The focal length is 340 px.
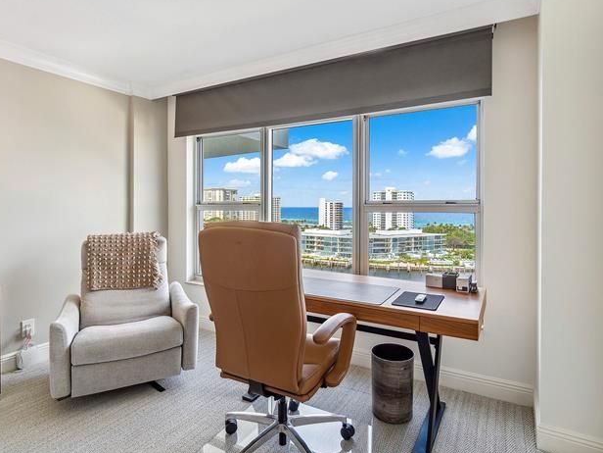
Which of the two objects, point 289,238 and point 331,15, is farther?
point 331,15

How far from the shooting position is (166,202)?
152 inches

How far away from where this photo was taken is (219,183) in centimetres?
371

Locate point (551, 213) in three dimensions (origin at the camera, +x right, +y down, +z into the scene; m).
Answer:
(1.29, -0.07, 1.67)

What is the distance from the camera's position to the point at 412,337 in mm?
1978

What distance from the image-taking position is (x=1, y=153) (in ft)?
8.91

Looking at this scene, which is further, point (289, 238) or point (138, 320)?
point (138, 320)

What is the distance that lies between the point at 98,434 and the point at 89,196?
2108 mm

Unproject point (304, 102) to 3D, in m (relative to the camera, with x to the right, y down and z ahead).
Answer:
(0.04, -1.01, 2.78)

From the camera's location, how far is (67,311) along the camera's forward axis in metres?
2.42

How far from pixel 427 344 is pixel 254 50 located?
2.46m

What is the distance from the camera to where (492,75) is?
2.14 meters

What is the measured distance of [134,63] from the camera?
300cm

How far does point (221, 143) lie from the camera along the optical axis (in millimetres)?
3708

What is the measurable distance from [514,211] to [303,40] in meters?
1.90

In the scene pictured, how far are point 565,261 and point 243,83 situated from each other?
2809 mm

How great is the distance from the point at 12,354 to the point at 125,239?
47.5 inches

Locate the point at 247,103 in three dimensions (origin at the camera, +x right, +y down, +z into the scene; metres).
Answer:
(-0.48, -1.11, 3.12)

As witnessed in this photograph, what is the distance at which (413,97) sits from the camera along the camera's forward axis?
231 cm

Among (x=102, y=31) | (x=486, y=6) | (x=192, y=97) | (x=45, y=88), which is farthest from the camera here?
(x=192, y=97)

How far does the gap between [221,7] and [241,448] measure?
254cm

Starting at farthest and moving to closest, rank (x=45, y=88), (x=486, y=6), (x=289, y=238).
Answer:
(x=45, y=88) > (x=486, y=6) > (x=289, y=238)

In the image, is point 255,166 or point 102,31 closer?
point 102,31
